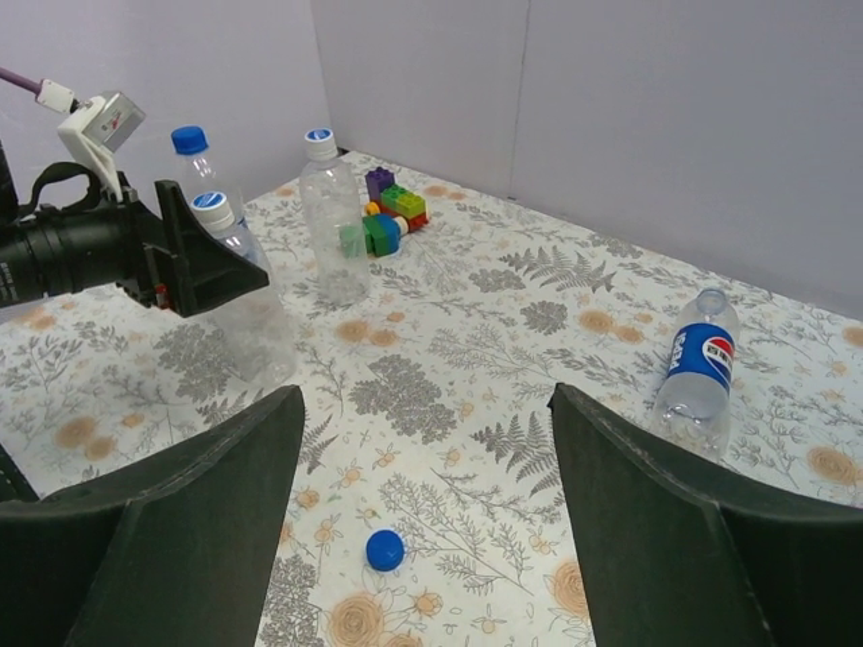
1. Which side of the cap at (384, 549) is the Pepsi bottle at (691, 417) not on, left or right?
Left.
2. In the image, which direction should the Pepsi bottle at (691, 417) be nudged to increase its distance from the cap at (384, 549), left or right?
Right.
